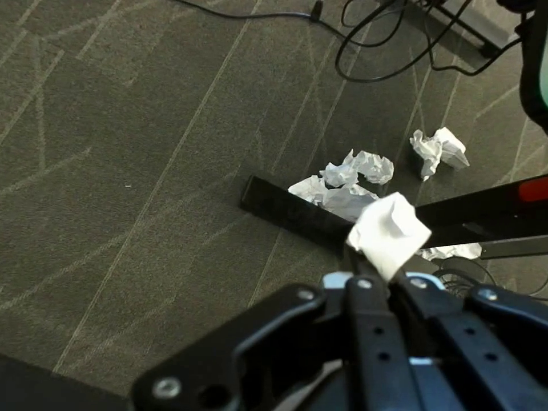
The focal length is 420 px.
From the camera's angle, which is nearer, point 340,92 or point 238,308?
point 238,308

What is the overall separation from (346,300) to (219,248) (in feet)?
2.838

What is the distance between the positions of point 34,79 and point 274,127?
535mm

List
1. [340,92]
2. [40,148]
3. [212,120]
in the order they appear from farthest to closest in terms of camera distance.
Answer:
[340,92] → [212,120] → [40,148]

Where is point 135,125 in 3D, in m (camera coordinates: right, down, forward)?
(-0.312, -0.179, 0.957)

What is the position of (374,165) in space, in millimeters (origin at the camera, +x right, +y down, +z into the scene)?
(265, -106, 1090)

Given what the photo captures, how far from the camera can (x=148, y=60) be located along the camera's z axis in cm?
99.2

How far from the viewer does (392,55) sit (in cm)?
123.1

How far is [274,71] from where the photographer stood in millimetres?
1094

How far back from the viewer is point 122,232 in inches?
35.80

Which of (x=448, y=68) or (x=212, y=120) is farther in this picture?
(x=448, y=68)

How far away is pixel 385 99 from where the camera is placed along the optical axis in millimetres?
1198

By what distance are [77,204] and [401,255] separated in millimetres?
876

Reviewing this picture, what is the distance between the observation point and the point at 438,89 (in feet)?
4.169

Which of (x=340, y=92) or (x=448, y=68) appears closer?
(x=340, y=92)

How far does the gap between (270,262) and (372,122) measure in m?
0.498

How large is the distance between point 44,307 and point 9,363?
0.401 ft

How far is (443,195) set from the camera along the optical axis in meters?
1.217

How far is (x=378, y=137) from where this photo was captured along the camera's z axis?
116.8cm

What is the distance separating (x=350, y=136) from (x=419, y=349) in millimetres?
1064

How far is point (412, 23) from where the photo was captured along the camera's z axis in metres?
1.272

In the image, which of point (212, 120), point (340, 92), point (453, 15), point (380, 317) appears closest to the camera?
point (380, 317)

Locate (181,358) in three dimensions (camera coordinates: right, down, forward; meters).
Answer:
(-0.021, 0.034, 0.094)
